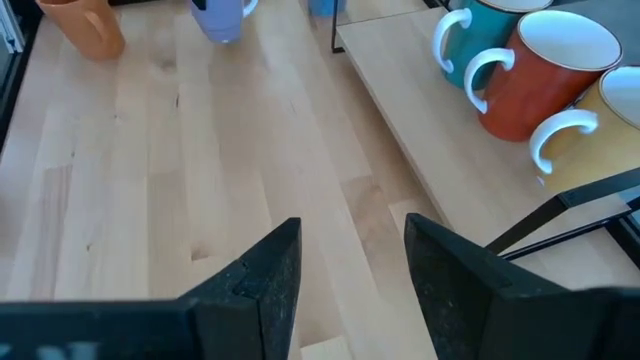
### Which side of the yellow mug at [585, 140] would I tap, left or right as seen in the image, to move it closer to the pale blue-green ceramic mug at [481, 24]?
Right

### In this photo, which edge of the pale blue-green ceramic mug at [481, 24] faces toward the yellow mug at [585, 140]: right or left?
Right

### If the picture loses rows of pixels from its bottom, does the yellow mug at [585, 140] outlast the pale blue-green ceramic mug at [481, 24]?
No

